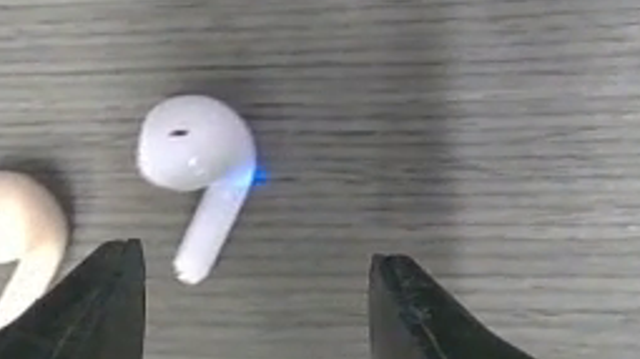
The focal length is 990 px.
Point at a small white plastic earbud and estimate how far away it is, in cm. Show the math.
Pixel: (197, 141)
Edges: (197, 96), (197, 282)
Size in the image = 282 - 96 = 186 px
Actual size ≈ 3.1 cm
Distance = focal length · actual size / size in the image = 990 · 3.1 / 186 = 16.5 cm
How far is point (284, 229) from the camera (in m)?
0.161
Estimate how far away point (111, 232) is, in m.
0.166
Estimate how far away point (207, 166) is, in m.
0.156
